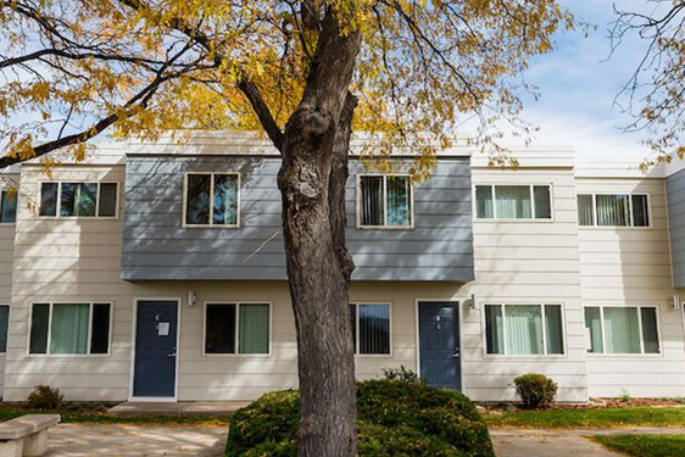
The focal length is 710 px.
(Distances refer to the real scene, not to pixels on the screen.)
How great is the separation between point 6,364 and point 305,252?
44.5ft

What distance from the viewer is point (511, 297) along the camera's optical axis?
1678 centimetres

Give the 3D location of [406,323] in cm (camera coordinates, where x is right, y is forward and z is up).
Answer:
(148, 1656, -218)

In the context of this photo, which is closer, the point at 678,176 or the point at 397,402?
the point at 397,402

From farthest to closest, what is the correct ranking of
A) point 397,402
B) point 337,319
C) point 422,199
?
point 422,199, point 397,402, point 337,319

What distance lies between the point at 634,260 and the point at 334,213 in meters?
14.1

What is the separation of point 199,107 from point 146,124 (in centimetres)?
99

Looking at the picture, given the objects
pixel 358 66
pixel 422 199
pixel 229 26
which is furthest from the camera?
pixel 422 199

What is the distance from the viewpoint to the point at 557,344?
1662 centimetres

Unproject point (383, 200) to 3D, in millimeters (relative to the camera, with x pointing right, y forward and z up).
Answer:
(932, 16258, 655)

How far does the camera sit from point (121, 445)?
10800mm

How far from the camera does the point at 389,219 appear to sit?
16.2 meters

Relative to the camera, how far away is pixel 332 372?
5230 mm

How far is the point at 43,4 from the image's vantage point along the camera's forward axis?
7384 millimetres

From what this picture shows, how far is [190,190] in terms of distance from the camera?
16.2m

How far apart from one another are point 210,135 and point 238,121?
180 cm

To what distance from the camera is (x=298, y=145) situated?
17.7ft

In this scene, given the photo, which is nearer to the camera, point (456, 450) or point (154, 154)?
point (456, 450)

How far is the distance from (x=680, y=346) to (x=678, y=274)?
1.75 metres

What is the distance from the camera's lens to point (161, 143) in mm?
16291

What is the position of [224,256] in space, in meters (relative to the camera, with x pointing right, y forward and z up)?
(-2.62, 15.87, -0.61)

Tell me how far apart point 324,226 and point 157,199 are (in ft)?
37.2
